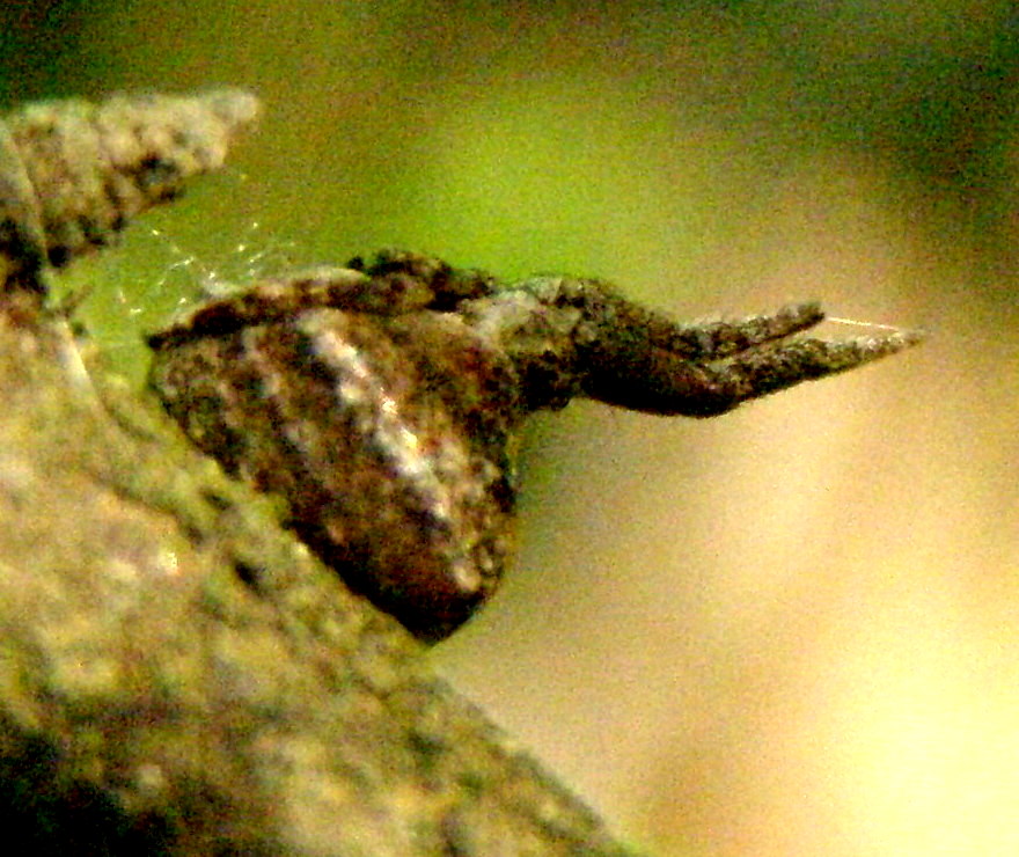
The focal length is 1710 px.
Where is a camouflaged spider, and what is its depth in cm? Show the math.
Pixel: (444, 402)
Edges: (189, 431), (913, 338)
Size in the image = √((913 - 189)² + (431 - 338)²) = 730 px
Physical size ≈ 1.1 cm
Depth = focal length × physical size / size in the image = 1710 × 1.1 / 730 = 2.6 cm
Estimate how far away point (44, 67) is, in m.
0.034
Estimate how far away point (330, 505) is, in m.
0.025
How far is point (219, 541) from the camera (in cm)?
2.2
